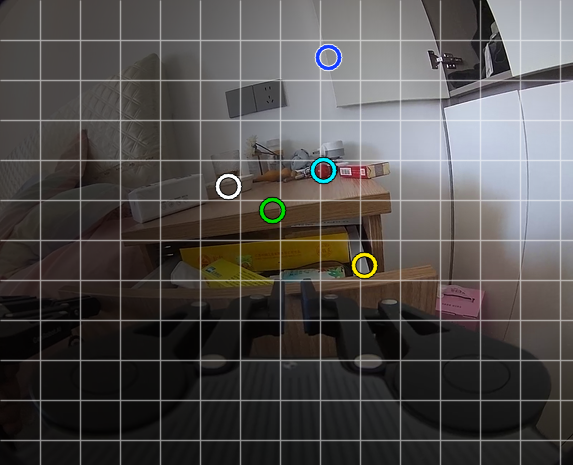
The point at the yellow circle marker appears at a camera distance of 301 millimetres.
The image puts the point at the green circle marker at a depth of 314 millimetres.
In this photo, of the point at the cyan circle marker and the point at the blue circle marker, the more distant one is the point at the blue circle marker.
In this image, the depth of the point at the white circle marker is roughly 522 millimetres.
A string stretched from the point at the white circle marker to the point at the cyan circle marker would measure 192 millimetres.
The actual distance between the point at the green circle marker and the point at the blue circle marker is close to 560 millimetres.
